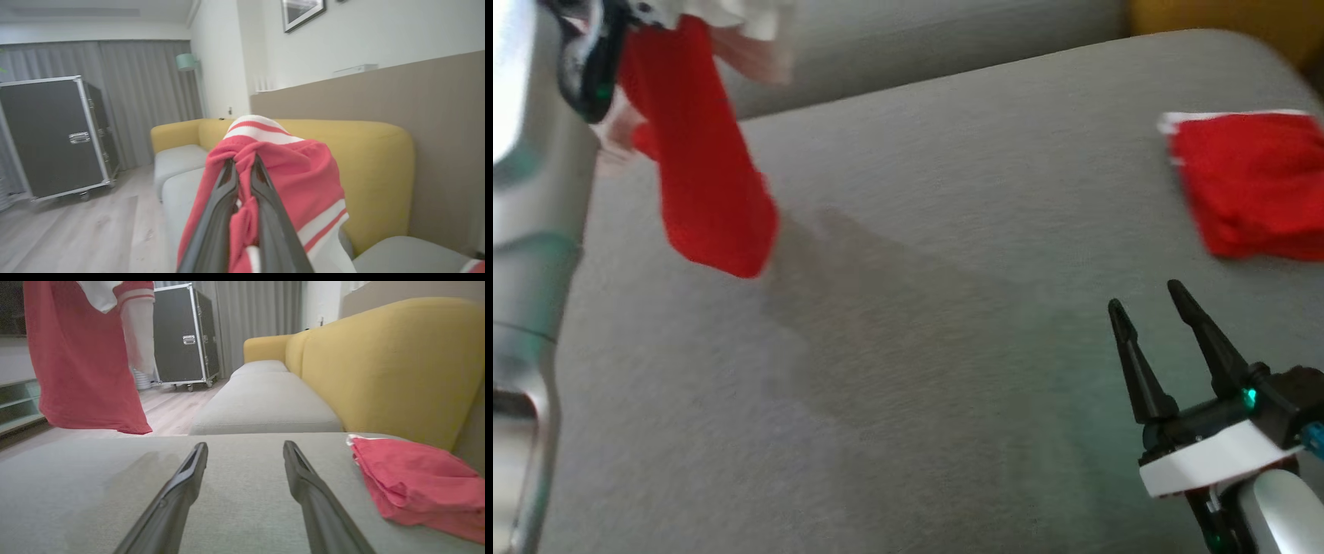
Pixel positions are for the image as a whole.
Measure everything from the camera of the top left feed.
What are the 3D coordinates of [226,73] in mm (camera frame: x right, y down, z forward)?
(-202, -852, 2193)

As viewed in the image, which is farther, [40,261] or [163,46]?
[163,46]

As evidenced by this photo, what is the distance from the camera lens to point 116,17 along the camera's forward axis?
2704 millimetres

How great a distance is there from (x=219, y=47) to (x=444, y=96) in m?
2.12

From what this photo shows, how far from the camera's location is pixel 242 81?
74.18 inches

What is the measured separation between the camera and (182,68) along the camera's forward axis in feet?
9.58

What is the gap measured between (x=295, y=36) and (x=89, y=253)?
2.18 m

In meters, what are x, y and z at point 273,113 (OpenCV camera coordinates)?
(0.257, -0.265, 1.535)

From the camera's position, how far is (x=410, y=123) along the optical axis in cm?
72.5

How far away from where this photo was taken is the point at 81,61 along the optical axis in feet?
8.67

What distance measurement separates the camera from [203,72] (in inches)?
115.88

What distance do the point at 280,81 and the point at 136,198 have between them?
1.89 meters

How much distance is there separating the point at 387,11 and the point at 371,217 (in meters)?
1.03

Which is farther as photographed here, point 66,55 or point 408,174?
point 66,55

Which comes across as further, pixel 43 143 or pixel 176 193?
pixel 43 143

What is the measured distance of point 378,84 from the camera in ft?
2.64

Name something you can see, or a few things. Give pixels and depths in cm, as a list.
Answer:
- black case (49, 136): 175.3 cm
- wood floor (76, 227): 148.7 cm

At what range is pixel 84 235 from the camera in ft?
4.50
